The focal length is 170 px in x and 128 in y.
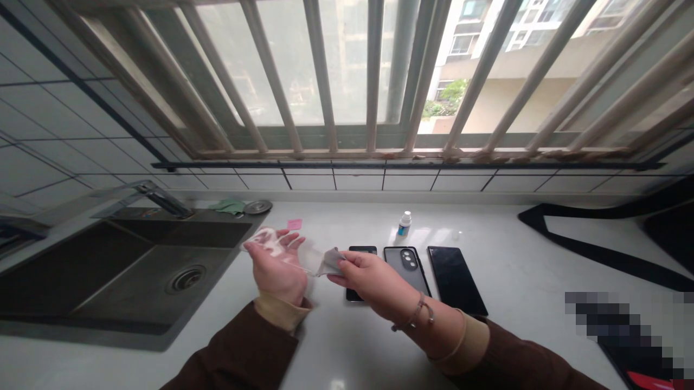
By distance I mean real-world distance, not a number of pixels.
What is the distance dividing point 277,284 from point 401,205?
414mm

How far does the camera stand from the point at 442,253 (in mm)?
404

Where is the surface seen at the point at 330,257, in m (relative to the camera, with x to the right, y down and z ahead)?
(-0.041, 0.156, 0.328)

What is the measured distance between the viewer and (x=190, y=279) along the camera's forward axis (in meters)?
0.60

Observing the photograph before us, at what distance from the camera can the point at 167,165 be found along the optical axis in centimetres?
52.1

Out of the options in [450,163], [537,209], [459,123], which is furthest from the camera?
[537,209]

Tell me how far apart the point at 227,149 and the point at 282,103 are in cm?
23.9

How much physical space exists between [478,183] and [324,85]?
0.54 meters

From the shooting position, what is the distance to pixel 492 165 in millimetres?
460

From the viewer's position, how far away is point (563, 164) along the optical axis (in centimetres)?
44.5

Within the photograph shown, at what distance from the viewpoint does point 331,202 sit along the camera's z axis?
58.3 cm

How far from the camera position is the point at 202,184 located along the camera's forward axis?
59.6cm

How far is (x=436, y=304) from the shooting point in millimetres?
223

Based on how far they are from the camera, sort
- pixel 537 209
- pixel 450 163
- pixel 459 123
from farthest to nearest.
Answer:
pixel 537 209, pixel 450 163, pixel 459 123

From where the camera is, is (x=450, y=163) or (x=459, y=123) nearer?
(x=459, y=123)

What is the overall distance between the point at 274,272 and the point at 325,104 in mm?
434

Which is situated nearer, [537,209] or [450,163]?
[450,163]

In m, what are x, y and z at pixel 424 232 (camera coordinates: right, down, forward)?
(0.192, 0.130, 0.459)

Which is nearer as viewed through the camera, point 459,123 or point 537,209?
point 459,123

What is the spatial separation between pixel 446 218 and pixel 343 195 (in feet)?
1.04

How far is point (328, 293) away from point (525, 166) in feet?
2.06

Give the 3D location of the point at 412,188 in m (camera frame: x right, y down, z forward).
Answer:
(0.190, -0.033, 0.542)

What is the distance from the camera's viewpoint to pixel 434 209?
52.2 centimetres
